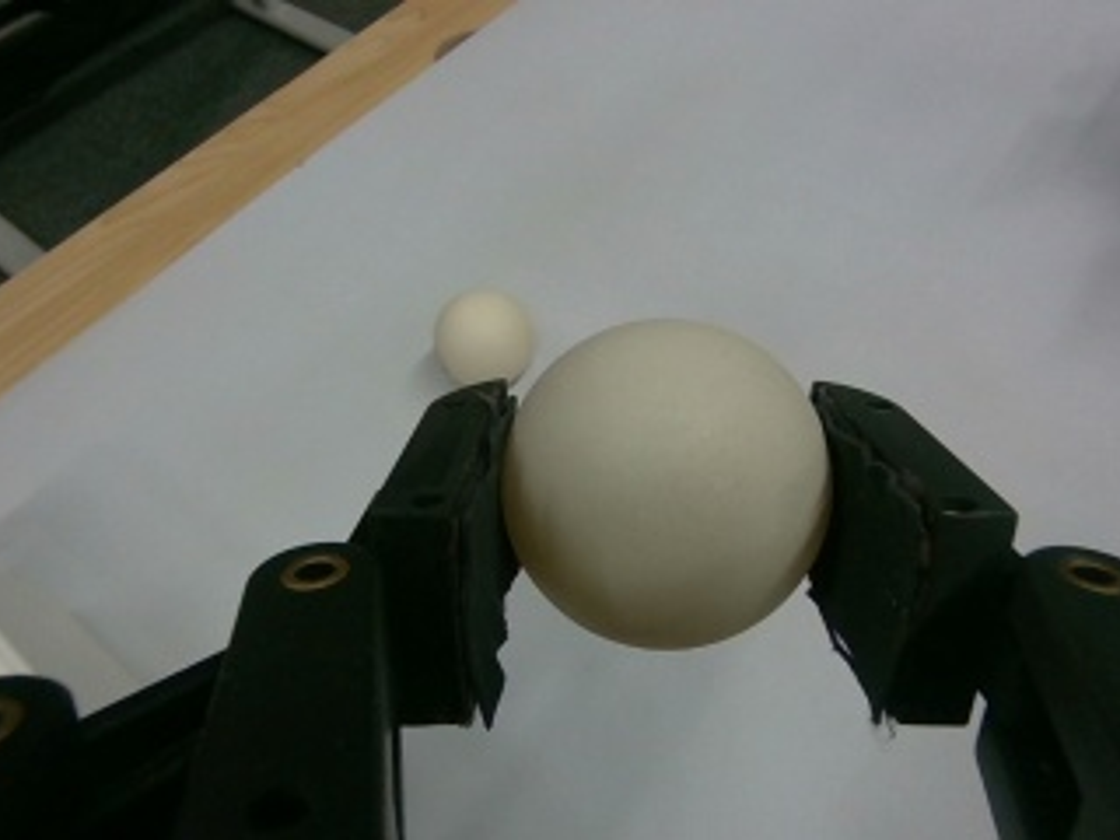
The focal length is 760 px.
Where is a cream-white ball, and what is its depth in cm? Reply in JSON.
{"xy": [663, 484], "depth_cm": 8.2}
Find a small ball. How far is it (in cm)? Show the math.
Pixel: (481, 334)
Edge pixels: (435, 337), (533, 337)
Size in pixels = 533 - 435 = 98 px
Real size: about 3.8 cm
Distance = focal length * real size / size in pixels = 760 * 3.8 / 98 = 29.5 cm
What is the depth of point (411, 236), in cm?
37.2
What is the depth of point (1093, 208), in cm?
34.8
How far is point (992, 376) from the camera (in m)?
0.302
